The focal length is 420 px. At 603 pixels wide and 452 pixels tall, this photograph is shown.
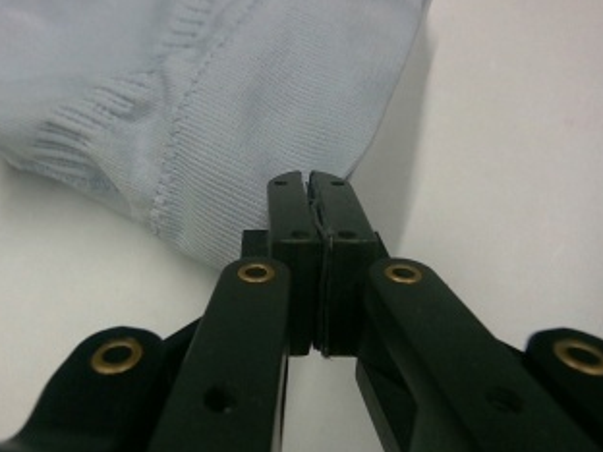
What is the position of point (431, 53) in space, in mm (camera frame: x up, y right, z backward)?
(71, 54, -176)

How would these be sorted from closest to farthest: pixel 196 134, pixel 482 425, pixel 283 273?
pixel 482 425 < pixel 283 273 < pixel 196 134

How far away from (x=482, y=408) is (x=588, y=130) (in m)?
0.139

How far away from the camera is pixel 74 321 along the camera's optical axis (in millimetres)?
134

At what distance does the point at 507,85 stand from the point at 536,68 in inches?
0.58

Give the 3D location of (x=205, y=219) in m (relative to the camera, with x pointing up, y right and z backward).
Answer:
(0.002, -0.025, -0.106)

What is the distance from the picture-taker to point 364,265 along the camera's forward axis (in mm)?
82

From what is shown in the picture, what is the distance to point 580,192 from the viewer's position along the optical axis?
141 millimetres

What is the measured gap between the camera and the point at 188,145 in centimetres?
10.7

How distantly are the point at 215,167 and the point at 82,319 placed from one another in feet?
0.241

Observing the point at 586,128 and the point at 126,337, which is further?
the point at 586,128

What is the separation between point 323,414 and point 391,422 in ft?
0.167

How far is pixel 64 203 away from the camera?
15.6 cm

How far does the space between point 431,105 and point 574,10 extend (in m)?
0.077

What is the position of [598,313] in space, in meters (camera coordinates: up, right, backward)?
(-0.025, 0.084, -0.123)

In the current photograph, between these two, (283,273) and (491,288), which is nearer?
(283,273)

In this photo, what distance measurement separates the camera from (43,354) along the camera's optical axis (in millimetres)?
130

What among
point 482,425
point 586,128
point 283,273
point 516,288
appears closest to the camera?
point 482,425

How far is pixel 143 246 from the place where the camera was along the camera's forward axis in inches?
5.70

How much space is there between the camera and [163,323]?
13.1 centimetres

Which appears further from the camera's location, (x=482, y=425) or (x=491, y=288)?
(x=491, y=288)

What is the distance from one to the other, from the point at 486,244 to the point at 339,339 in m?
0.074

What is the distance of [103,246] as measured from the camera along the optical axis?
146 mm
